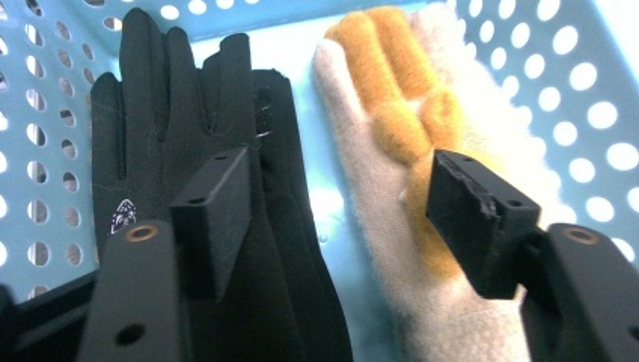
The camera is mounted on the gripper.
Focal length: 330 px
Between the spot at pixel (91, 165) and the spot at pixel (193, 237), the object deeper in the scene is the spot at pixel (91, 165).
Measured from the camera, the spot at pixel (165, 119) sits behind the spot at pixel (546, 14) by 4.3 centimeters.
From the lens, the spot at pixel (398, 225) is about 12.7 centimeters away.
By my estimate, the spot at pixel (342, 311) is 15.4 centimeters from the camera.
The spot at pixel (165, 119) and the spot at pixel (342, 311) sit about 12.9 centimeters from each other.
